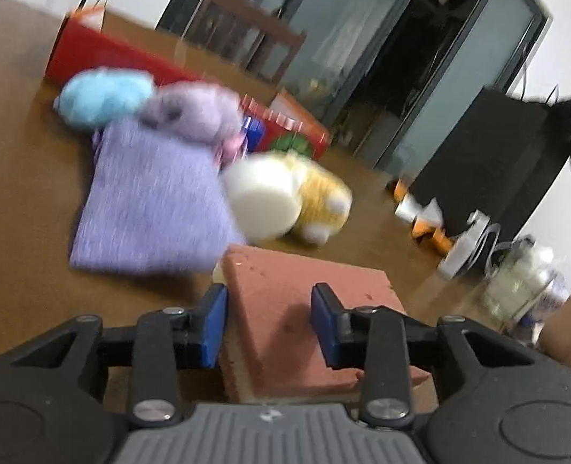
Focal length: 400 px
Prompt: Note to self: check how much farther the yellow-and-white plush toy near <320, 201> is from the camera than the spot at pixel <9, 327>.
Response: By about 8.4 inches.

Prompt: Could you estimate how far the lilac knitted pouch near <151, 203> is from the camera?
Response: Maybe 8.5 inches.

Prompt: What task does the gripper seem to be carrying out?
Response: It seems to be picking up or setting down a reddish-pink book-like object on a table.

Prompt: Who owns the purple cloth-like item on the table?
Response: The photo can't show who owns it.

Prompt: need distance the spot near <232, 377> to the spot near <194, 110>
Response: approx 7.7 inches

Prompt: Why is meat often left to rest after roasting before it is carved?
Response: Resting helps the meat hold on to more of its juices when it is cut.

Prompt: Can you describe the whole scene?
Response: A dark gripper is positioned around a reddish-pink, book-like object on a brown tabletop. Behind it is a cluster of items, including a flat purple piece and rounded things in blue, mauve, white and yellow, with a red-sided box farther back. The background is blurry, and rows of pale spots of light appear across the view.

